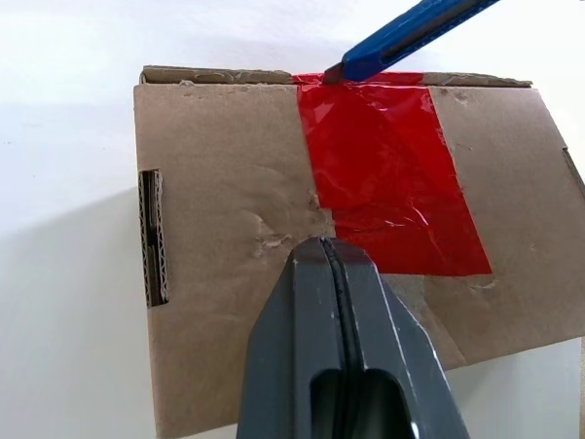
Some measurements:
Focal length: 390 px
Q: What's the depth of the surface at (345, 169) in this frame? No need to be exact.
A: Looks like 0.12 m.
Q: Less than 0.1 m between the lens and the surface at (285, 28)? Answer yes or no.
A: no
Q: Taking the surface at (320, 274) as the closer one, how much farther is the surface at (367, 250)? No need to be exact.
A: Roughly 0.04 m farther from the camera.
